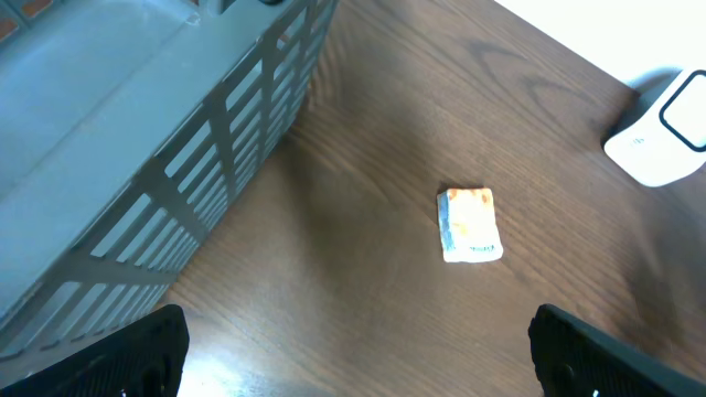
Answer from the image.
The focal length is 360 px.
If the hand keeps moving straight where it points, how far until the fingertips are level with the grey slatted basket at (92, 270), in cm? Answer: 3.7 cm.
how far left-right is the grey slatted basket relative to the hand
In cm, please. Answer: Left by 9.9 cm.
